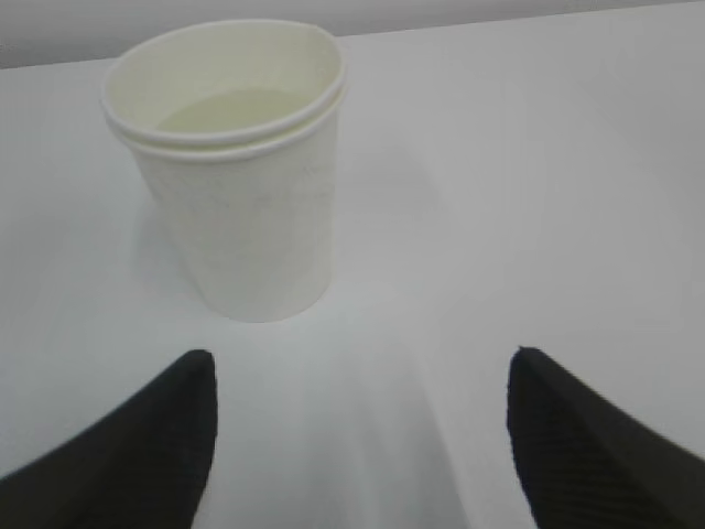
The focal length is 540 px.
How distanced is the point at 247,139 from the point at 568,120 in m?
0.227

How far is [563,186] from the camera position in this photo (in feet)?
0.851

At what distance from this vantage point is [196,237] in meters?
0.165

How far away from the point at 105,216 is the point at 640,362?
0.736 feet

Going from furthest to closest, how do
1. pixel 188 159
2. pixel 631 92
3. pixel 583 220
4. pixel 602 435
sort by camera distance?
pixel 631 92
pixel 583 220
pixel 188 159
pixel 602 435

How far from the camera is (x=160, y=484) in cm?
9.1

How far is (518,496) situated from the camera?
0.154 meters

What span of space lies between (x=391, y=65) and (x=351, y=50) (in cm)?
3.6

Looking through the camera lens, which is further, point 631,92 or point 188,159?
point 631,92

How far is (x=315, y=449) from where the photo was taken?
165 millimetres

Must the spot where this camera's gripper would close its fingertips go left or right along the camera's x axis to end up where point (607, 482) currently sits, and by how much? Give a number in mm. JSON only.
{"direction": "right", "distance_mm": 34}

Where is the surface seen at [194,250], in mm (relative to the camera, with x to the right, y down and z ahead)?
(-50, 1, 173)

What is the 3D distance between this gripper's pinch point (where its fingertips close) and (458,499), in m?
0.059

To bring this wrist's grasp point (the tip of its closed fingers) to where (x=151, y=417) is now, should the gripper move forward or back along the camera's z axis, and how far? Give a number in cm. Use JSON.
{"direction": "back", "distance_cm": 3.1}

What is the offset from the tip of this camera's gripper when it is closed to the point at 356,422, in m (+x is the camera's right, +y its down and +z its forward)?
(-0.001, 0.024, 0.051)

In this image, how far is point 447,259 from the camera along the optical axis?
22.4 cm

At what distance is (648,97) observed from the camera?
0.321 metres

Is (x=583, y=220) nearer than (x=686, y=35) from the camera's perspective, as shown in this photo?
Yes

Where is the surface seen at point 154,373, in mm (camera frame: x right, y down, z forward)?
(-67, 43, 186)

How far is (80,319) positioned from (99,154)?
0.113m

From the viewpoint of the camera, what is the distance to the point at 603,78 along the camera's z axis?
0.339 m

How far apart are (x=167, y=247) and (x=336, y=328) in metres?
0.085

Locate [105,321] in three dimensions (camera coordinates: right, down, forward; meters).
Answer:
(-0.092, 0.028, 0.202)

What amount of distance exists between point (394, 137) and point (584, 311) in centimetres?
13.9

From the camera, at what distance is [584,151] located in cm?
28.1

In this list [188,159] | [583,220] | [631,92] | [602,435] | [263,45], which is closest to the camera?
[602,435]

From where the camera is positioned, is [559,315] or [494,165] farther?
[494,165]
